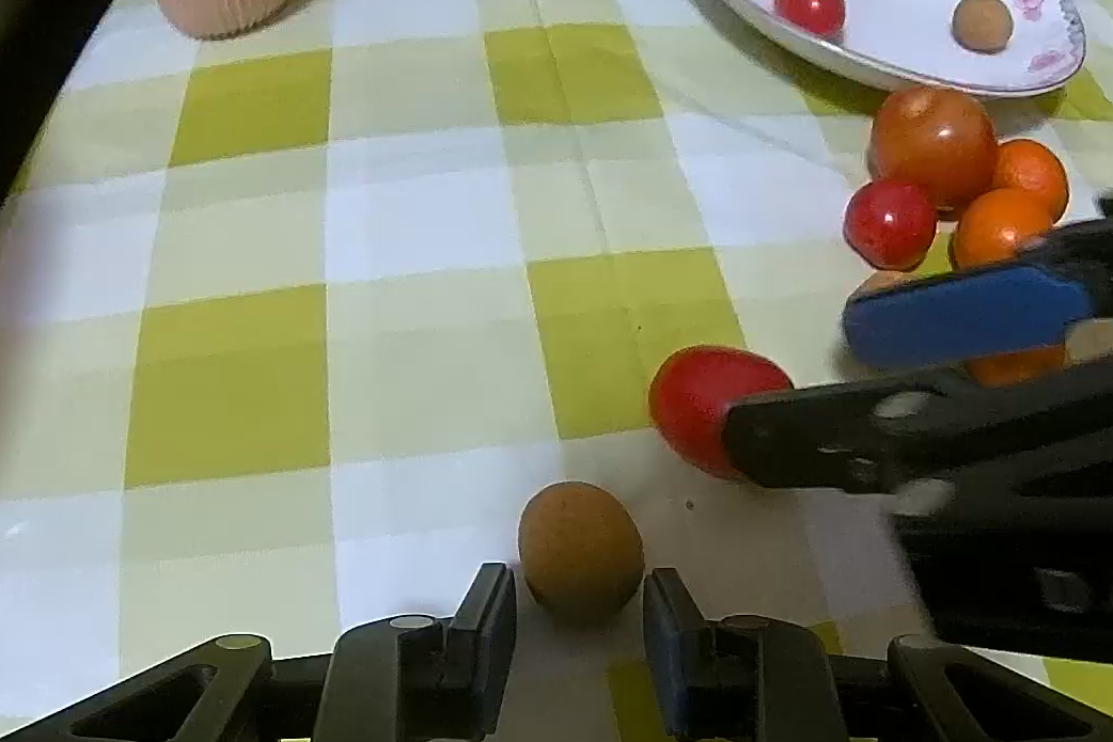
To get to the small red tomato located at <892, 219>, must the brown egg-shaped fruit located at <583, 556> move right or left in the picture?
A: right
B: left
A

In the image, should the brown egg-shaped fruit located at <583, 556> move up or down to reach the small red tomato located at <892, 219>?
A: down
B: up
B

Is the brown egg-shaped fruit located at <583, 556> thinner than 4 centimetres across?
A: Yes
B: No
A

